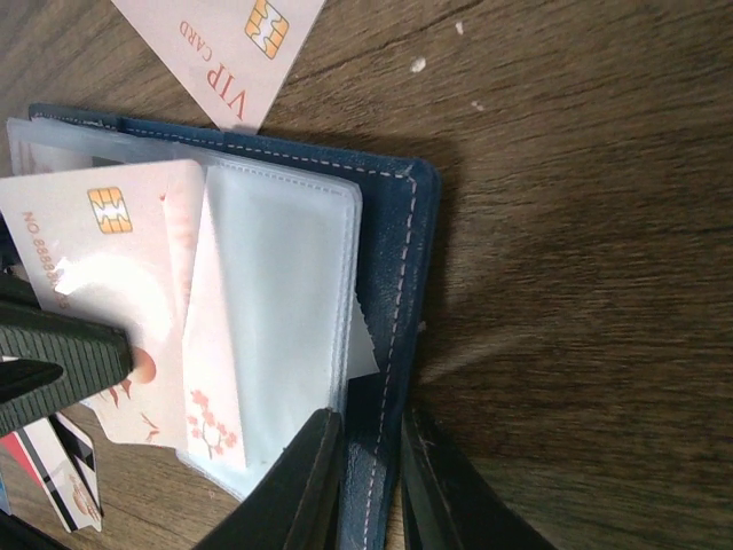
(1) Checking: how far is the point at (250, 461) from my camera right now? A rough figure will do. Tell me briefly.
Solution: The point at (250, 461) lies at roughly 12 centimeters from the camera.
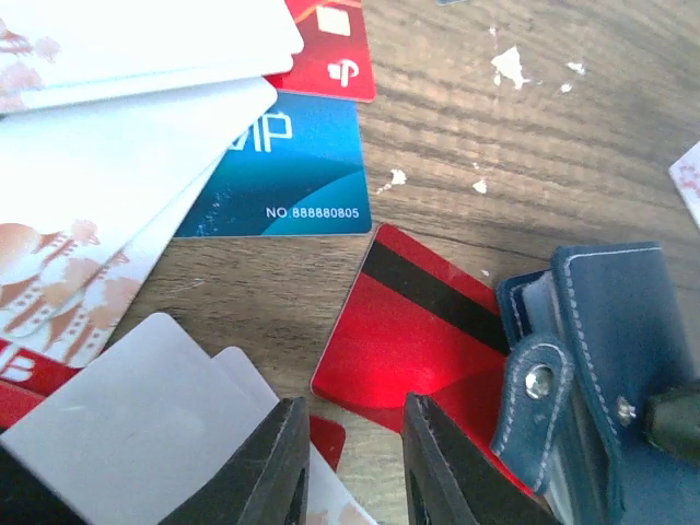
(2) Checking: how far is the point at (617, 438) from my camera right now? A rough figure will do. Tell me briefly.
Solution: The point at (617, 438) lies at roughly 12 centimeters from the camera.
